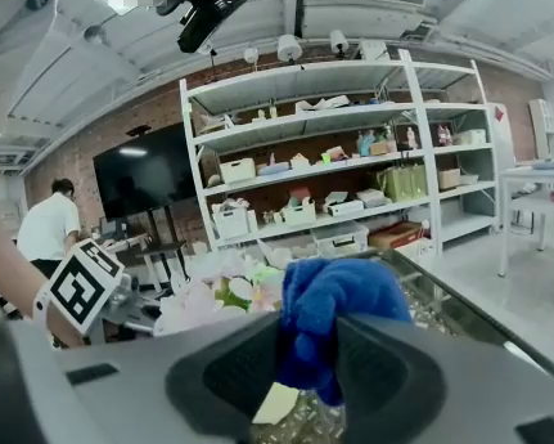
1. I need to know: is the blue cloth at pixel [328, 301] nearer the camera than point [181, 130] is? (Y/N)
Y.
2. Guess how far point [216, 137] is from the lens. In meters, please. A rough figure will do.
1.4 meters.
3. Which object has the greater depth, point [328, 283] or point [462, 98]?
Point [462, 98].
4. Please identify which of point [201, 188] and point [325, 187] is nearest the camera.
Point [201, 188].
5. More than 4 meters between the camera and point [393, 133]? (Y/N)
N.
